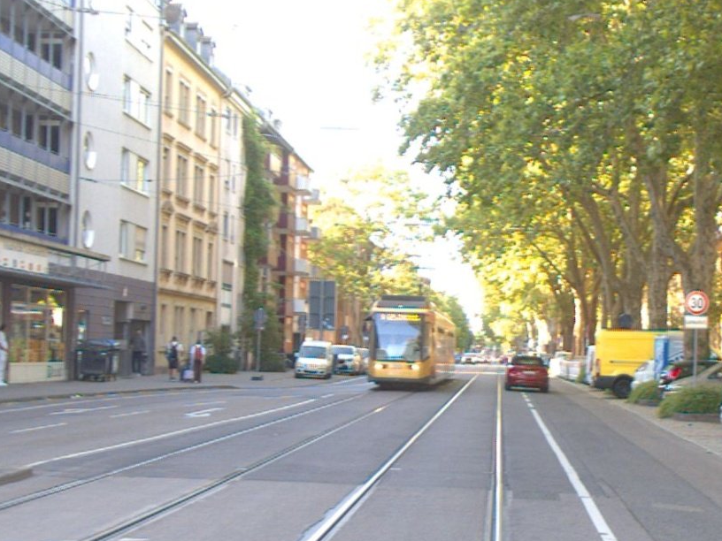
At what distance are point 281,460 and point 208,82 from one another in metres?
55.0

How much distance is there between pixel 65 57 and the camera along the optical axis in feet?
167

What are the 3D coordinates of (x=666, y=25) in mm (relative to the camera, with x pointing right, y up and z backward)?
(6669, 5104, -31198)

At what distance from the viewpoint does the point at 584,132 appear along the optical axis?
40793 mm

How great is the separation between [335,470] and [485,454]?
4.02 m

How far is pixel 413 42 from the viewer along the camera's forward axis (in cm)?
5625

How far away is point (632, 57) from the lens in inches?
1312

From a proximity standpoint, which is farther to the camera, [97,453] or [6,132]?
[6,132]

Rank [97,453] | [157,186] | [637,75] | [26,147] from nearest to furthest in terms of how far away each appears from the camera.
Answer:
1. [97,453]
2. [637,75]
3. [26,147]
4. [157,186]

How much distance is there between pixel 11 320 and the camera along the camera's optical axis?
44.5 metres

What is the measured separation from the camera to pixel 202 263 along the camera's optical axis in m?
72.7

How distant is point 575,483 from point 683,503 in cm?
192

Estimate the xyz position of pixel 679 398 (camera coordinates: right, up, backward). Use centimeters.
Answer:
(819, -312, -3638)

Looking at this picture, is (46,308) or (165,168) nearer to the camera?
(46,308)

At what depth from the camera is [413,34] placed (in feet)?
184

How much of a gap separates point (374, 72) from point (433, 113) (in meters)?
7.79

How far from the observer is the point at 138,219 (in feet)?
196

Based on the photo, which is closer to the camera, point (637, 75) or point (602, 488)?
point (602, 488)

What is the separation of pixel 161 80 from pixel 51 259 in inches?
680

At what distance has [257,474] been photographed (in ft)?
57.0

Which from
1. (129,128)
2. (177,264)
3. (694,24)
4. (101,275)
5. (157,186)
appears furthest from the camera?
(177,264)

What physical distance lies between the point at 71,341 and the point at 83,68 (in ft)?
30.8

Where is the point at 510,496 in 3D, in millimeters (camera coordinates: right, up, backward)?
(1646, -2360, -15558)
